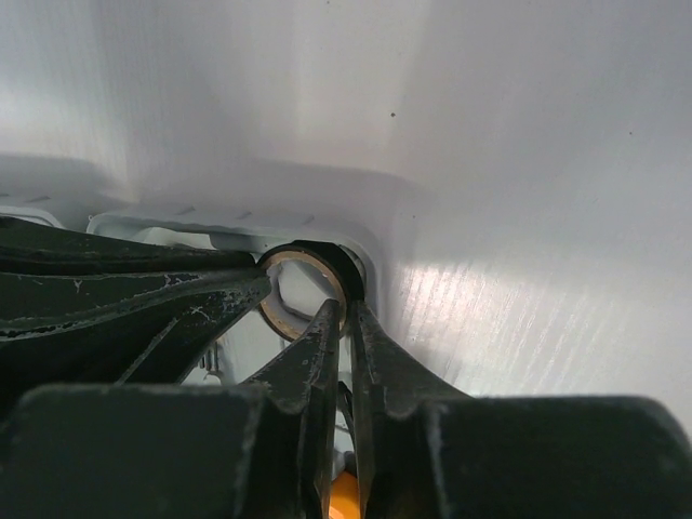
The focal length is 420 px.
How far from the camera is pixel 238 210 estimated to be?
171 millimetres

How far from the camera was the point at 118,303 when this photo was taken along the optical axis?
0.104 m

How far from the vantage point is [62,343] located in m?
0.105

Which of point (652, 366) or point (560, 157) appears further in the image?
point (652, 366)

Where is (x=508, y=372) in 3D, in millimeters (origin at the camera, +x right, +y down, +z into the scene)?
(64, 46, 169)

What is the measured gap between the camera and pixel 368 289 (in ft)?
0.482

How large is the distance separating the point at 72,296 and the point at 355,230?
0.093 m

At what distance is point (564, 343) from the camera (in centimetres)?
15.6

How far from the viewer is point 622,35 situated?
0.112m

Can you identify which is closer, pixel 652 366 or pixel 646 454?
pixel 646 454

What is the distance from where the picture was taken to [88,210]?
0.632 feet

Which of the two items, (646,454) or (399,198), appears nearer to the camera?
(646,454)

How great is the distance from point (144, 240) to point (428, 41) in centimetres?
14.1

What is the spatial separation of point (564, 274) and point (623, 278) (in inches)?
0.71

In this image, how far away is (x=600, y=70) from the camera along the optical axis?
4.58 inches

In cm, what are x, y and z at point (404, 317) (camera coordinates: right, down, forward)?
(2.2, 2.4, 17.1)

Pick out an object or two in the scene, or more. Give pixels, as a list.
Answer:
- ring (303, 287)

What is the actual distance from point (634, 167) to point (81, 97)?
201 mm
